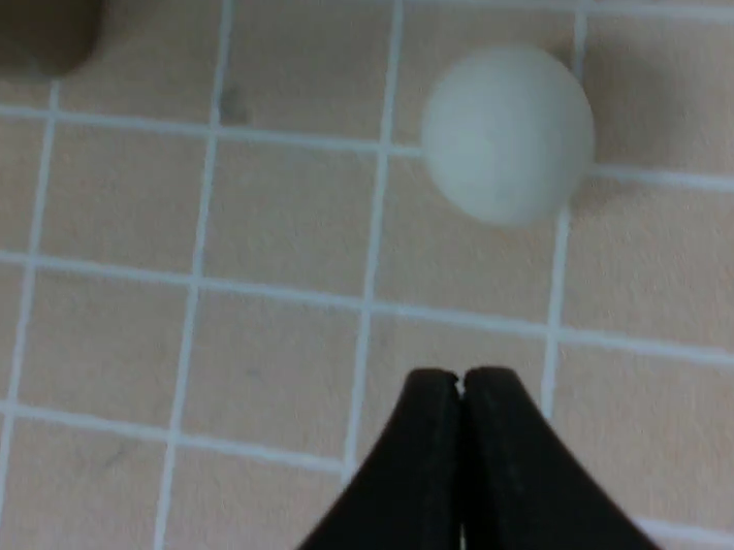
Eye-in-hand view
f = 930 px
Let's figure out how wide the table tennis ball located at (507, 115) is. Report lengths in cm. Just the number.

3.8

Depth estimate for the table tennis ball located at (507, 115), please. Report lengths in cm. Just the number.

20.1

